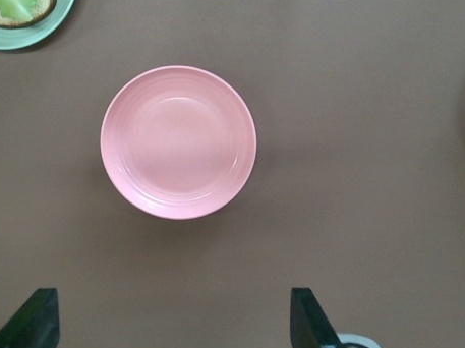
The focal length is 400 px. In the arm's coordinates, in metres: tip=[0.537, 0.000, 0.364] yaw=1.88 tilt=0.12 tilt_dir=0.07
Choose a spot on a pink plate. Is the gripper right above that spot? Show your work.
Pink plate: pixel (177, 141)
Spot straight below the gripper: (200, 138)
Gap right in the image: about -0.031 m
Gap up in the image: about -0.004 m
Image right, in the arm's axes = (cos(yaw), sin(yaw)) = (cos(1.88), sin(1.88)) = (-0.304, 0.953)
Image up, in the arm's axes = (-sin(yaw), cos(yaw)) = (-0.953, -0.304)
Move = gap right * image right + gap up * image up = -0.031 * (-0.304, 0.953) + (-0.004) * (-0.953, -0.304) = (0.013, -0.028) m
New position = tip + move = (0.537, 0.000) + (0.013, -0.028) = (0.550, -0.028) m
Length of the move = sqrt(0.013^2 + (-0.028)^2) = 0.031 m
Lined up (within 0.02 m)? 0.031 >= 0.02, so no
